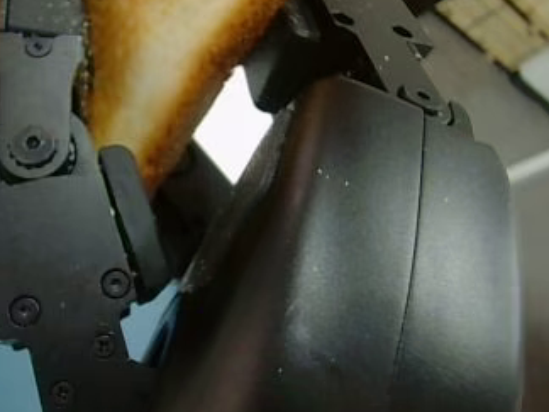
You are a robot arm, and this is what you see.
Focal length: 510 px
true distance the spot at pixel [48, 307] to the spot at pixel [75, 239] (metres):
0.010
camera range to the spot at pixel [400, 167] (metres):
0.075
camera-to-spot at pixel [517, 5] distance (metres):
3.626
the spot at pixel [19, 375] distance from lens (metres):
0.228
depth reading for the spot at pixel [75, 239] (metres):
0.067
